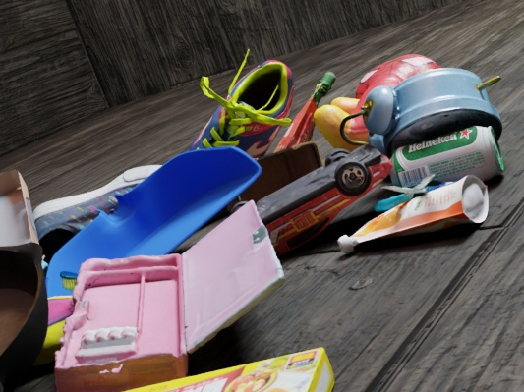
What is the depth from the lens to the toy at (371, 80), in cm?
111.9
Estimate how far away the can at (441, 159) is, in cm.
85.2
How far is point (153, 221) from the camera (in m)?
0.952
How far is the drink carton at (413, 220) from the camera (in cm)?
77.0
